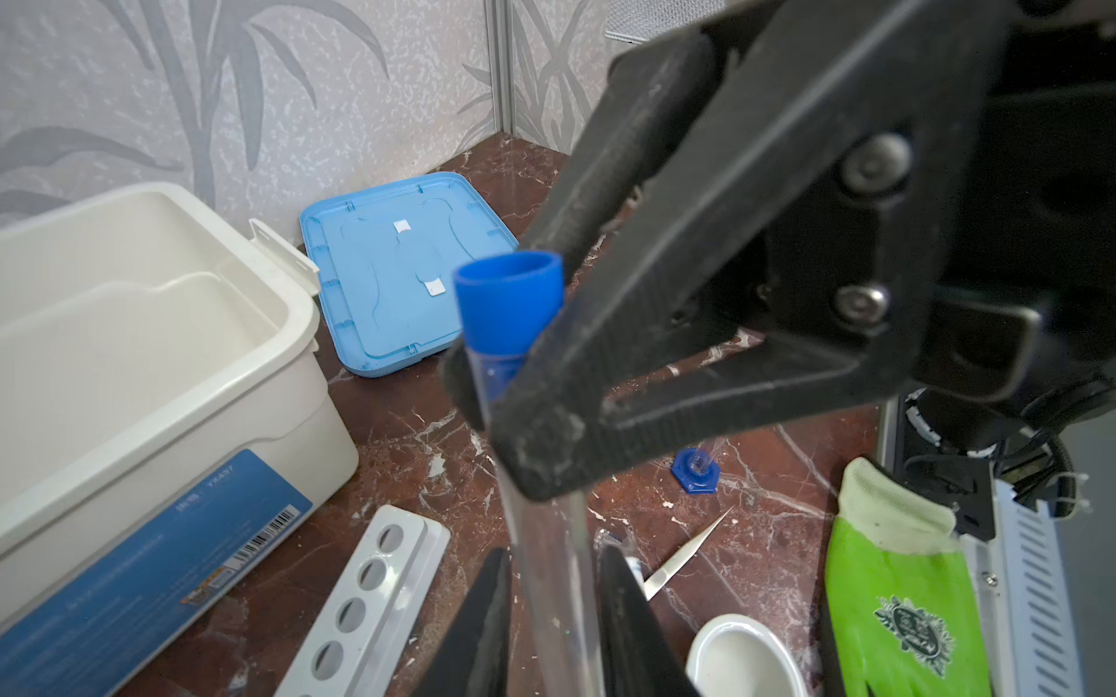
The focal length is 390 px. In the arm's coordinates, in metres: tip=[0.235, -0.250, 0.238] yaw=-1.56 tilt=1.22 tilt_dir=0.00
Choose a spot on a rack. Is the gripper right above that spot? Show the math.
Rack: pixel (362, 603)
Spot straight below the gripper: (553, 573)
Error right in the image ≈ -0.116 m
Error up in the image ≈ 0.032 m (as if seen from straight overhead; perspective puts the point's pixel below the landing spot)
Image right, in the arm's axes = (cos(yaw), sin(yaw)) = (cos(-1.56), sin(-1.56)) = (0.011, -1.000)
Image up, in the arm's axes = (-sin(yaw), cos(yaw)) = (1.000, 0.011)
Move = error right × image right + error up × image up = -0.116 × (0.011, -1.000) + 0.032 × (1.000, 0.011) = (0.031, 0.116) m
Goal = tip + move = (0.235, -0.250) + (0.031, 0.116) = (0.266, -0.134) m
Length of the move = √(0.031² + 0.116²) = 0.120 m
Lined up (within 0.02 m)? 0.120 ≥ 0.02, so no
